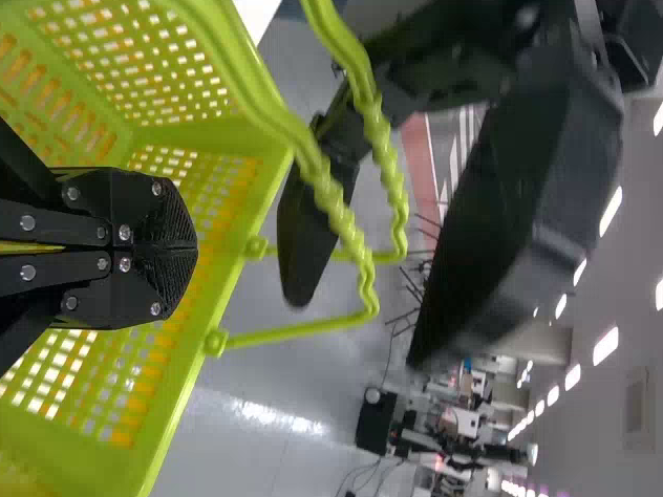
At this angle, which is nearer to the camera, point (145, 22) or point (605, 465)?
point (145, 22)

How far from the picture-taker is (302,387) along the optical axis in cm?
274.7

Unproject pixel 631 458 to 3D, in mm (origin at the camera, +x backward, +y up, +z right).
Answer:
(-4434, -2291, 3251)

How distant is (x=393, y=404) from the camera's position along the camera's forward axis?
401.7 cm

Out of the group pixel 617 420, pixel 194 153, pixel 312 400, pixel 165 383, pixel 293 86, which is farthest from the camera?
pixel 617 420

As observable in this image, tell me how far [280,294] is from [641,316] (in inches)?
181.94

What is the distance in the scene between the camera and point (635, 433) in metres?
4.418

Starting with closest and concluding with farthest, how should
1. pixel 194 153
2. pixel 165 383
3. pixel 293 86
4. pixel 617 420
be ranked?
pixel 165 383 < pixel 194 153 < pixel 293 86 < pixel 617 420

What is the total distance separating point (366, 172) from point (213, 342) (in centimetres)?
316.6

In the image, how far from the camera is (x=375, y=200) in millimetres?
3679

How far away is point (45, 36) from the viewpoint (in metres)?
0.338

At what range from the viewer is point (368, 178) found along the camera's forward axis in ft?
11.361

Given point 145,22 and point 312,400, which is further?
point 312,400

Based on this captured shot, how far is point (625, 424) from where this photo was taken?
471.8 centimetres

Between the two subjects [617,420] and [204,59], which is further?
[617,420]

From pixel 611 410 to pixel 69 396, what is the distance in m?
6.482

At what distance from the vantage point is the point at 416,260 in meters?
5.358

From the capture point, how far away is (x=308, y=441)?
9.737ft

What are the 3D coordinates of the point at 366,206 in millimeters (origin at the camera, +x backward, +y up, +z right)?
(-3493, 359, 297)

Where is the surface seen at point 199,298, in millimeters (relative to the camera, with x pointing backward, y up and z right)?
(-341, -41, -108)

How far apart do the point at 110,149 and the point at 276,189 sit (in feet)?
0.583

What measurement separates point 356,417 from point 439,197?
3.664 metres

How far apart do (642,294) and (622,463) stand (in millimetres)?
1951
